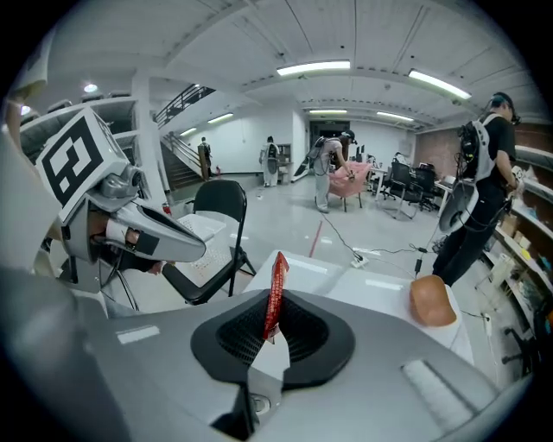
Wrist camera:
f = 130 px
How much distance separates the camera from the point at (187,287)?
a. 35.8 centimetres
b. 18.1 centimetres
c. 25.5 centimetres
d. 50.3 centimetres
d
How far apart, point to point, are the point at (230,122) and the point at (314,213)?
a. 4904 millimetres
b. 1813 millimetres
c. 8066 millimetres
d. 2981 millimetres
a
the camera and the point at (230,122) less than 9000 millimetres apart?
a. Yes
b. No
a
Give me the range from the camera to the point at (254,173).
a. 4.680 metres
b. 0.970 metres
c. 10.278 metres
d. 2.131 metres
a
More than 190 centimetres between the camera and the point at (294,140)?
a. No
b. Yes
b
